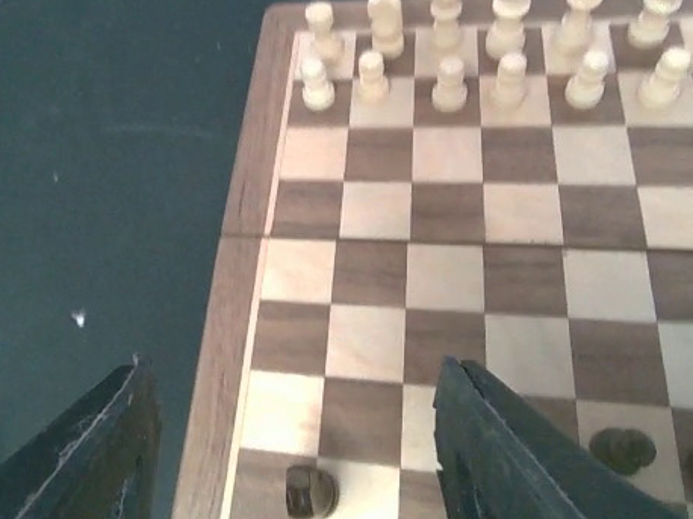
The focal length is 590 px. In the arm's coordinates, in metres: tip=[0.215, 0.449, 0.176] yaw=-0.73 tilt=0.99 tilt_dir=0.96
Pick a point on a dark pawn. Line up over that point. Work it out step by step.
Dark pawn: at (310, 487)
Where the gripper would land: (365, 467)
Offset right in the picture ≈ -0.015 m
Offset up in the picture ≈ -0.008 m
Picture right, in the arm's axes = (cos(yaw), sin(yaw)) = (cos(-0.73), sin(-0.73)) = (0.745, -0.667)
Picture up, in the arm's axes = (-sin(yaw), cos(yaw)) = (0.667, 0.745)
Move = offset right × picture right + offset up × picture up = -0.015 × (0.745, -0.667) + (-0.008) × (0.667, 0.745) = (-0.017, 0.004) m
Target = tip + move = (0.215, 0.449) + (-0.017, 0.004) = (0.198, 0.453) m
Distance to move = √((-0.017)² + 0.004²) = 0.017 m
Lined up to begin with (within 0.02 m)? 0.017 < 0.02, so yes
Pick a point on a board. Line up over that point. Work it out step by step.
Board: at (560, 245)
Where the gripper would land: (365, 467)
Offset right in the picture ≈ 0.084 m
Offset up in the picture ≈ 0.080 m
Picture right, in the arm's axes = (cos(yaw), sin(yaw)) = (cos(-0.73), sin(-0.73)) = (0.745, -0.667)
Picture up, in the arm's axes = (-sin(yaw), cos(yaw)) = (0.667, 0.745)
Move = offset right × picture right + offset up × picture up = 0.084 × (0.745, -0.667) + 0.080 × (0.667, 0.745) = (0.116, 0.004) m
Target = tip + move = (0.215, 0.449) + (0.116, 0.004) = (0.331, 0.453) m
Distance to move = √(0.116² + 0.004²) = 0.116 m
Lined up to begin with (within 0.02 m)? 0.116 ≥ 0.02, so no
